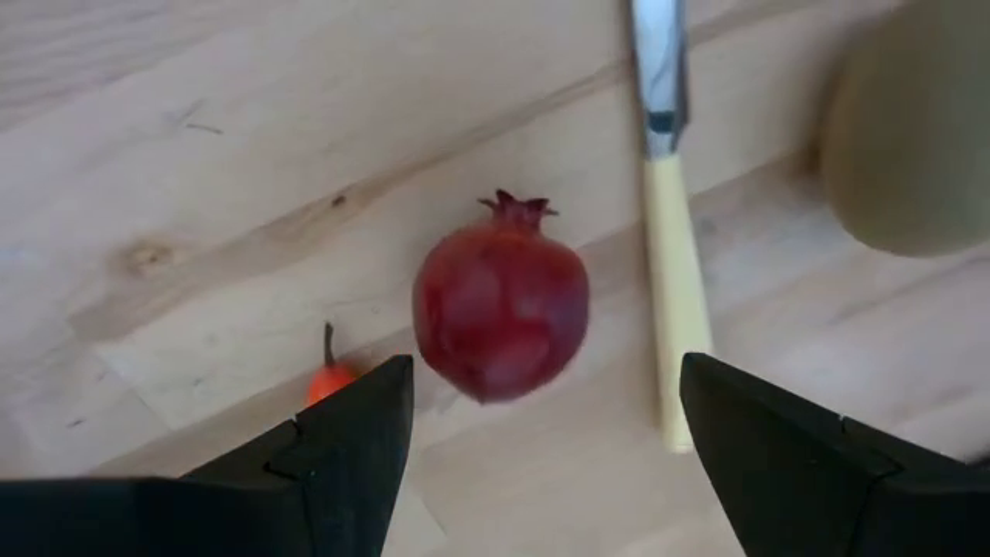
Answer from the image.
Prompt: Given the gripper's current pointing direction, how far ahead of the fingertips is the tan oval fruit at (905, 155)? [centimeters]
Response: The tan oval fruit at (905, 155): 3.5 cm.

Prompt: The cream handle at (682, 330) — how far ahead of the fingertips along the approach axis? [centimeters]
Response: Something like 5.1 cm.

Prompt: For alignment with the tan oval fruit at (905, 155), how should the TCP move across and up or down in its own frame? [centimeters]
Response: It's 9.4 cm to the right and 4.3 cm up.

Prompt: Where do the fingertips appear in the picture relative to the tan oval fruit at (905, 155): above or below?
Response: The fingertips appear below the tan oval fruit at (905, 155) in the picture.

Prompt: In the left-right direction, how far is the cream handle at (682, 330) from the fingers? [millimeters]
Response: Should be 50 mm to the right.

